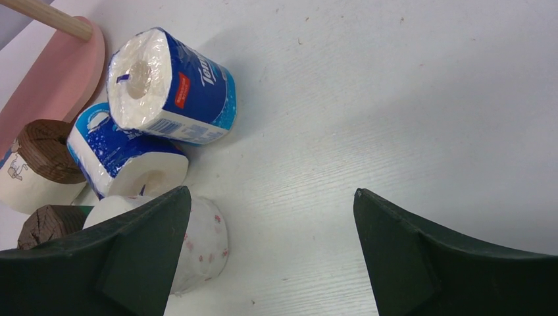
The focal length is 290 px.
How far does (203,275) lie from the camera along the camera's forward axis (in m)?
0.31

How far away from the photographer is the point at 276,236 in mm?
322

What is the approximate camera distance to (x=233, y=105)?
35.5 cm

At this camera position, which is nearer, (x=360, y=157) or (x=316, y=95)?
(x=360, y=157)

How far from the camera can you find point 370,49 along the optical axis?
29.7 centimetres

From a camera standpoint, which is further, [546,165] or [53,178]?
[53,178]

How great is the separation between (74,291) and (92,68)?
20.75 inches

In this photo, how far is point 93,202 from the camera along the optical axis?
0.48 m

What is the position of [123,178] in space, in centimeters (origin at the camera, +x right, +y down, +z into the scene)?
(-16.9, 2.3, 31.2)

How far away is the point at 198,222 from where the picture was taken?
1.000 feet

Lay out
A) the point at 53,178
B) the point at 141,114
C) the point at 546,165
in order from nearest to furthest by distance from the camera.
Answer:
the point at 546,165
the point at 141,114
the point at 53,178

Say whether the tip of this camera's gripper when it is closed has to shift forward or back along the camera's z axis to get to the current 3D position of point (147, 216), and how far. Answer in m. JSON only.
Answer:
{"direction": "back", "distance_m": 0.049}

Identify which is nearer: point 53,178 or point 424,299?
point 424,299

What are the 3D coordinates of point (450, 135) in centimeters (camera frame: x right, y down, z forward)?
(15.6, -1.9, 25.5)

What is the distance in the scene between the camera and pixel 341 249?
0.29 metres

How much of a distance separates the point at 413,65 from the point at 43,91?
25.41 inches

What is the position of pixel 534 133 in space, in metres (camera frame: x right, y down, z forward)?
(0.208, -0.020, 0.228)

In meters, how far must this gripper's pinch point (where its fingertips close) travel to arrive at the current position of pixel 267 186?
0.18

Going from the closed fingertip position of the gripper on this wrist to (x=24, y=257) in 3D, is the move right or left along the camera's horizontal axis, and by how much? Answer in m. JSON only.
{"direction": "left", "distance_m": 0.047}

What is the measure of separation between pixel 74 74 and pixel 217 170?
357 millimetres

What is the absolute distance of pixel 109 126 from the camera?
0.33 metres

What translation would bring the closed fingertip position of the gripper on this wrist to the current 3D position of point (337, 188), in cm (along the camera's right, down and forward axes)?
(6.6, 1.4, 14.7)

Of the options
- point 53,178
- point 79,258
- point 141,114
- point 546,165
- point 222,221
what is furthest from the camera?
point 53,178

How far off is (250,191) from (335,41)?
0.647ft

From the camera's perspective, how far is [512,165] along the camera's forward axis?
0.23 metres

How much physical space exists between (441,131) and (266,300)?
252 mm

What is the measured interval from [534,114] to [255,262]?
0.30 meters
